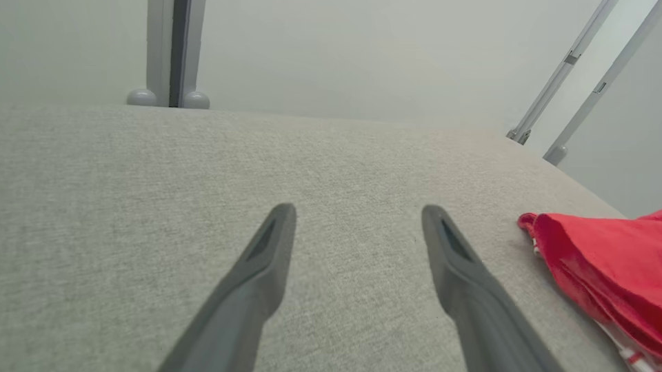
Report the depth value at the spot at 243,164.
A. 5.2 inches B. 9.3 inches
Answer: B
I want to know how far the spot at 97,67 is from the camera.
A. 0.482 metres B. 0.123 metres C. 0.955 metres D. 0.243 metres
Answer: A
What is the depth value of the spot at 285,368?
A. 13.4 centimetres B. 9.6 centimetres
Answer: A
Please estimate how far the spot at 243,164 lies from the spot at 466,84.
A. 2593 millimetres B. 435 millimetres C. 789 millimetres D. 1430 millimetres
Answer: C
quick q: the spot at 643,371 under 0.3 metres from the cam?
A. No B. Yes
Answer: B
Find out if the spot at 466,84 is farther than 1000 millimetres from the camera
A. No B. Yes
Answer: A
